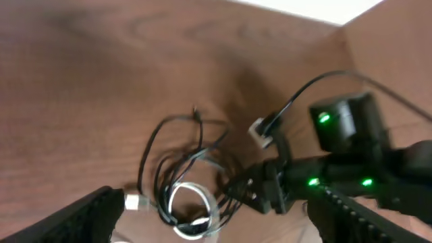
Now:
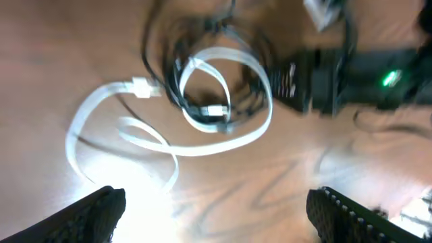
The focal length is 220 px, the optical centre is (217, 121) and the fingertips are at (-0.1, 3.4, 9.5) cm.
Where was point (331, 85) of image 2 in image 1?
[277, 192]
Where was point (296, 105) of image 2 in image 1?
[258, 208]
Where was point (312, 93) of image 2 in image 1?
[266, 198]
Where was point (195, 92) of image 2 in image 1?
[181, 208]
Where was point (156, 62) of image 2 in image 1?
[149, 190]
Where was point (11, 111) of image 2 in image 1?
out of view
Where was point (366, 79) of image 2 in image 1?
[299, 184]
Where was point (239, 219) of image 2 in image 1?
out of view
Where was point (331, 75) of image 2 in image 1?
[275, 185]
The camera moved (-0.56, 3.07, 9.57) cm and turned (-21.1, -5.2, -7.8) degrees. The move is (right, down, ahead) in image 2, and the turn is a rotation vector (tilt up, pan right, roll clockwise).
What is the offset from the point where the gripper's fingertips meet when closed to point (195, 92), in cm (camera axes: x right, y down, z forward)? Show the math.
Same point in image 1: (181, 208)
Lens distortion: small
With the camera's turn undone = (181, 208) rotated by (21.1, 5.2, 7.8) degrees = (198, 119)
Parallax in y = 119 - 92 = 27 px
Pixels from centre = 119 - 121 = -2 px
Depth = (focal length * move down - pixels from centre * move ahead) / parallax = (220 * 3.07 - (-2) * 9.57) / 27 = (675.4 - (-19.14)) / 27 = 694.54 / 27 = 25.7 cm
Right of the camera = (x - centre x) * depth / focal length = (195 - 217) * 25.7 / 220 = -2.6 cm
Down from the camera = (y - centre y) * depth / focal length = (92 - 121) * 25.7 / 220 = -3.4 cm
Offset = (right, down, depth) - fingertips = (-2.6, -3.4, 25.7) - (-0.1, 3.4, 9.5) = (-2.5, -6.8, 16.2) cm
Between the fingers? no
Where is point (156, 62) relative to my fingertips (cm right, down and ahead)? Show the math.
Same point in image 1: (149, 190)
Lens distortion: small
With the camera's turn undone = (149, 190) rotated by (21.1, 5.2, 7.8) degrees = (170, 99)
Parallax in y = 99 - 62 = 37 px
Pixels from centre = 99 - 121 = -22 px
Depth = (focal length * move down - pixels from centre * move ahead) / parallax = (220 * 3.07 - (-22) * 9.57) / 37 = (675.4 - (-210.54)) / 37 = 885.94 / 37 = 23.9 cm
Right of the camera = (x - centre x) * depth / focal length = (156 - 217) * 23.9 / 220 = -6.6 cm
Down from the camera = (y - centre y) * depth / focal length = (62 - 121) * 23.9 / 220 = -6.4 cm
Offset = (right, down, depth) - fingertips = (-6.6, -6.4, 23.9) - (-0.1, 3.4, 9.5) = (-6.5, -9.8, 14.4) cm
Between the fingers? no
